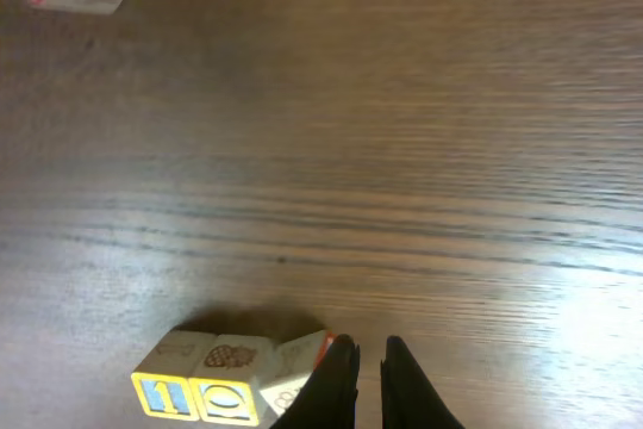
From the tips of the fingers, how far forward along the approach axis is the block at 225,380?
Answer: 2.3 inches
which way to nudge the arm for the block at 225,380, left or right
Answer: left
